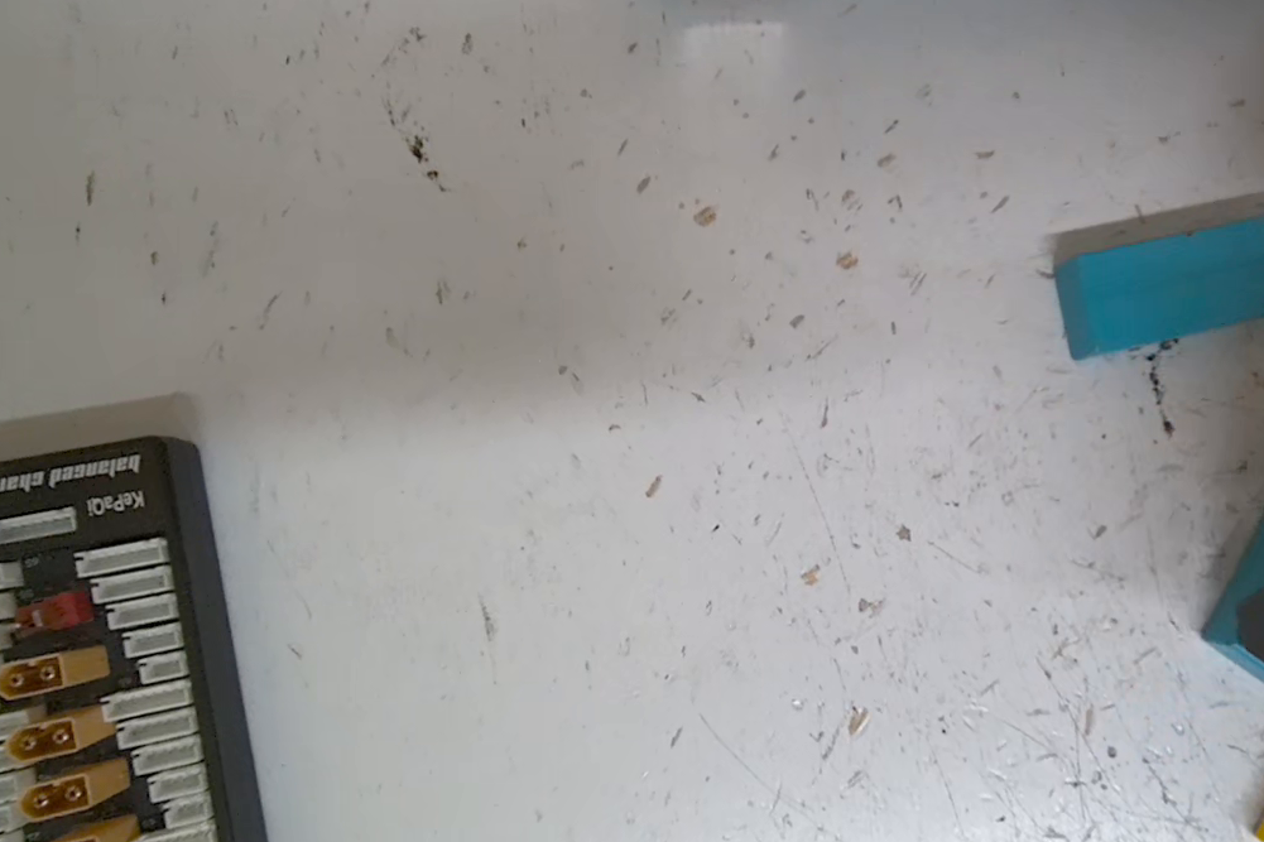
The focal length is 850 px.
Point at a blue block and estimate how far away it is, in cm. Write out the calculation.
Position in the image: (1169, 287)
Endpoints: (1190, 233), (1210, 328)
Span in pixels = √((1210 - 1190)² + (328 - 233)²) = 97 px
Real span ≈ 2.9 cm
Distance = focal length · real span / span in pixels = 850 · 2.9 / 97 = 25.4 cm
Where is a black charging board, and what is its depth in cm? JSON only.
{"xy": [49, 561], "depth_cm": 21.5}
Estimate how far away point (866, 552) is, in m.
0.263
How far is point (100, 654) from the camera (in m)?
0.217
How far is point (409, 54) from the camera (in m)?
0.247
